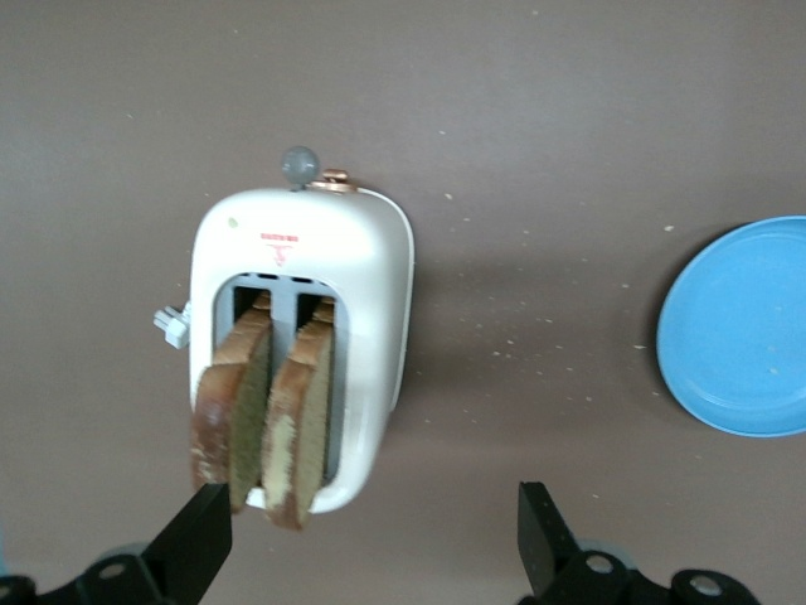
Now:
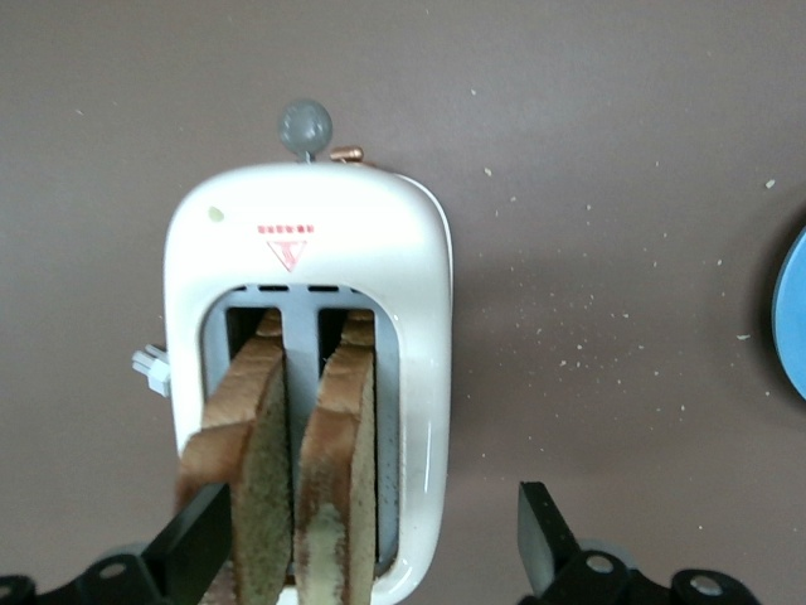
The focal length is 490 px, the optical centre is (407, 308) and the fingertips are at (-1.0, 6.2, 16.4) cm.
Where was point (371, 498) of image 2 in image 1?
[321, 427]
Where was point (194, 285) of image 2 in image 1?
[213, 269]
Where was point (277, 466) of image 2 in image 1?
[259, 399]
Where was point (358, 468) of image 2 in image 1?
[310, 399]
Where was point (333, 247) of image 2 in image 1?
[310, 253]
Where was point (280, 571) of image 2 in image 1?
[254, 472]
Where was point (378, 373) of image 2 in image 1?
[335, 343]
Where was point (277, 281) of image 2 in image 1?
[271, 272]
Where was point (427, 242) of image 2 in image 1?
[378, 256]
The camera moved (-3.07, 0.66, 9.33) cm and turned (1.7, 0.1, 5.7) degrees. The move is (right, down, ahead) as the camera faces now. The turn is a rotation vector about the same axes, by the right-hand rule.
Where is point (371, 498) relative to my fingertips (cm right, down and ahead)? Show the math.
Match in image 1: (321, 427)
Lens distortion: small
Without the rotation = (321, 427) rotated by (-1.7, -0.1, -5.7) degrees = (333, 451)
Parallax in y = 451 - 498 = -47 px
Pixels from centre = 451 - 308 = 143 px
Depth = (focal length * move down - pixels from centre * move ahead) / parallax = (490 * 0.66 - 143 * 9.33) / (-47) = (323.4 - 1334.19) / (-47) = -1010.79 / (-47) = 21.5 cm
Right of the camera = (x - centre x) * depth / focal length = (371 - 407) * 21.5 / 490 = -1.6 cm
Down from the camera = (y - centre y) * depth / focal length = (498 - 308) * 21.5 / 490 = 8.3 cm
From the fingertips = (right, down, depth) - fingertips = (-1.6, 8.3, 21.5) - (-1.0, 6.2, 16.4) = (-0.6, 2.1, 5.1) cm
If I closed now, would that point be between the fingertips? no
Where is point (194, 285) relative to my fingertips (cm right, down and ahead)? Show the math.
Match in image 1: (213, 269)
Lens distortion: small
Without the rotation = (213, 269) rotated by (-1.7, -0.1, -5.7) degrees = (210, 303)
Parallax in y = 303 - 285 = 18 px
Pixels from centre = 303 - 308 = -5 px
Depth = (focal length * move down - pixels from centre * move ahead) / parallax = (490 * 0.66 - (-5) * 9.33) / 18 = (323.4 - (-46.65)) / 18 = 370.05 / 18 = 20.6 cm
Right of the camera = (x - centre x) * depth / focal length = (194 - 407) * 20.6 / 490 = -9.0 cm
Down from the camera = (y - centre y) * depth / focal length = (285 - 308) * 20.6 / 490 = -1.0 cm
From the fingertips = (right, down, depth) - fingertips = (-9.0, -1.0, 20.6) - (-1.0, 6.2, 16.4) = (-8.0, -7.2, 4.2) cm
If I closed now, would that point be between the fingertips? no
